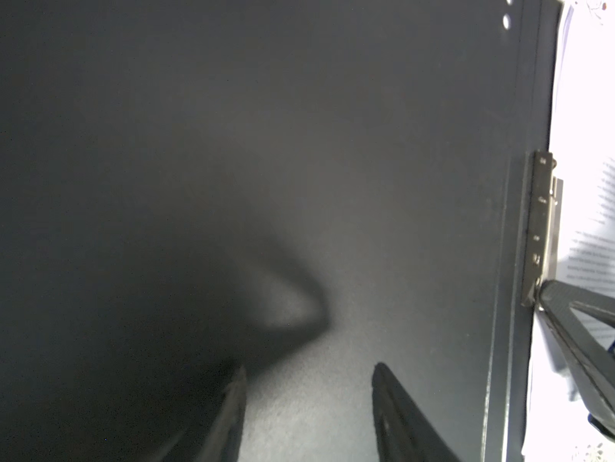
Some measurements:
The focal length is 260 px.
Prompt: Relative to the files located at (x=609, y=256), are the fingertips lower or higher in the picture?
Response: Lower.

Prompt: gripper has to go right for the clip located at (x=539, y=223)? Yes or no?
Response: Yes.

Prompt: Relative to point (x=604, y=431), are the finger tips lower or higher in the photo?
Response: Higher.

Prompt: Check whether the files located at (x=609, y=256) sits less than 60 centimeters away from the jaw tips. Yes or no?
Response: Yes.

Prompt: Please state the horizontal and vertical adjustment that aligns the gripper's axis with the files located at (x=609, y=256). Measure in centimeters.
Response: right by 24.2 and down by 2.1

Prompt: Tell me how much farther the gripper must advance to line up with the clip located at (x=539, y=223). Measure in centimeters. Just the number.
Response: 8.2

